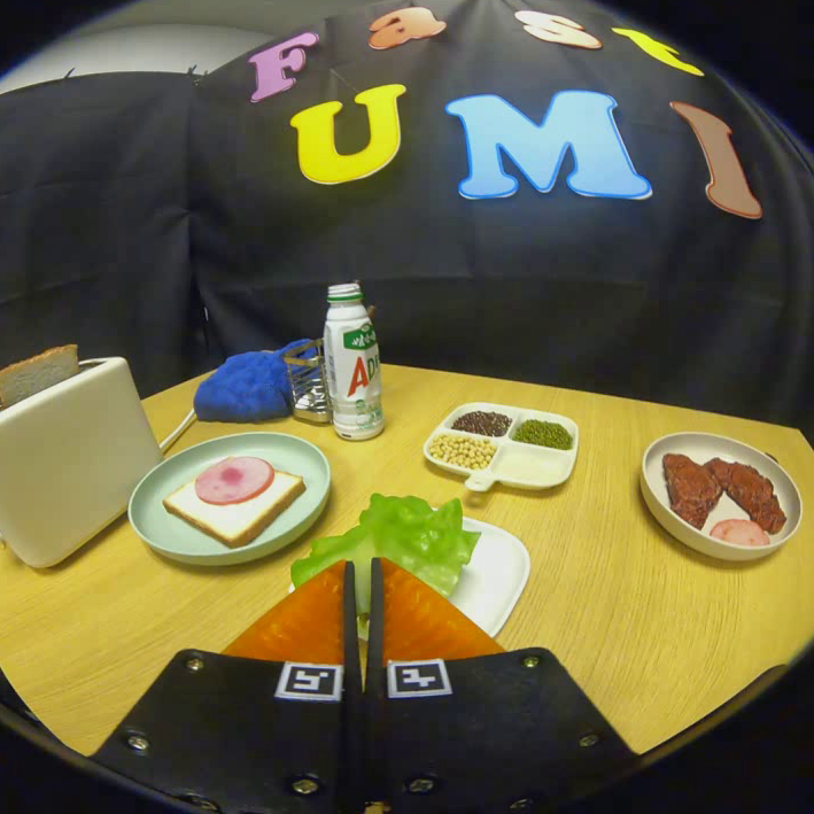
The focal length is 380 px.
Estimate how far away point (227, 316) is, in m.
1.065
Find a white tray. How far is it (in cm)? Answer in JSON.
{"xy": [495, 579], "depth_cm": 23.7}
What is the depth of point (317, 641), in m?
0.083
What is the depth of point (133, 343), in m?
0.962
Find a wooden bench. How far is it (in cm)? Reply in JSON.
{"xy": [620, 607], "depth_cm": 19.0}
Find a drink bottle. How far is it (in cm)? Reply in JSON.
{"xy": [351, 363], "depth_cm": 42.4}
